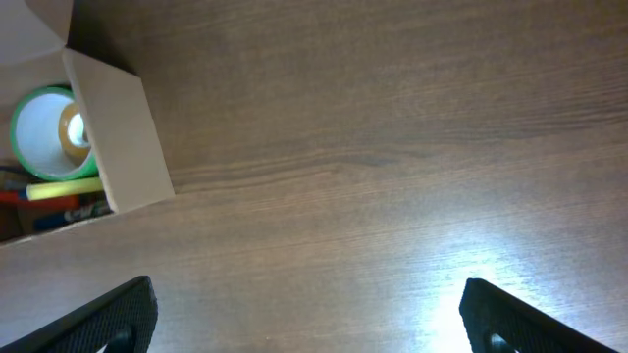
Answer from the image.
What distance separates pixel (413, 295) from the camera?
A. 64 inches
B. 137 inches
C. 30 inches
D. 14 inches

D

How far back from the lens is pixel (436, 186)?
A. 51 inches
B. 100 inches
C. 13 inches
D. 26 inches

C

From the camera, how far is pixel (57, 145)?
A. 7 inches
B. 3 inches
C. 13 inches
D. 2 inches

C

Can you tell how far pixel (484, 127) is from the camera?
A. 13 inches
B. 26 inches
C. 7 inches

A

